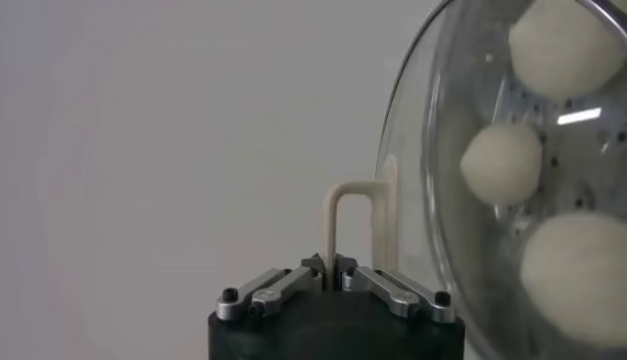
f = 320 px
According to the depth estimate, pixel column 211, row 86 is 0.537m from the camera.
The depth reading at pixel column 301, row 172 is 0.539m.
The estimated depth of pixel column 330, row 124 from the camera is 0.541m.
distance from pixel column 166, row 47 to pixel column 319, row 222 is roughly 0.391m
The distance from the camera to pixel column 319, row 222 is 0.537m.
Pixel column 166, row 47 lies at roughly 0.539m from the camera.
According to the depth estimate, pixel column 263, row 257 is 0.536m from the camera.
